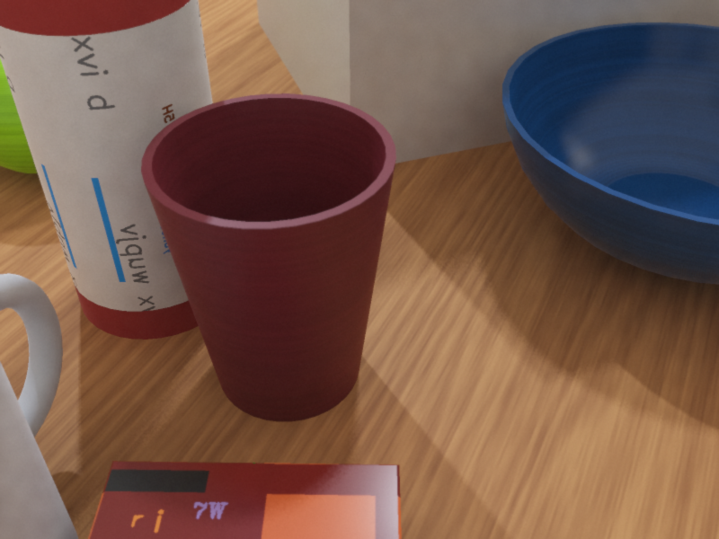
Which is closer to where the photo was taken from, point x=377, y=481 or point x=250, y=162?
point x=377, y=481
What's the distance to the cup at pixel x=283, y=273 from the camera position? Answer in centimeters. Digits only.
21.0
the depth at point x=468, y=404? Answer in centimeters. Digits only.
27.1
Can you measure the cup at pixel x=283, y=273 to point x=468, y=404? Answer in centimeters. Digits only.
9.7
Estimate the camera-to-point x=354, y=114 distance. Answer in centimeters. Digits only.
24.4
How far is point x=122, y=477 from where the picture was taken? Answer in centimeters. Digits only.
21.8
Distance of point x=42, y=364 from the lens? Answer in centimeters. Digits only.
24.1
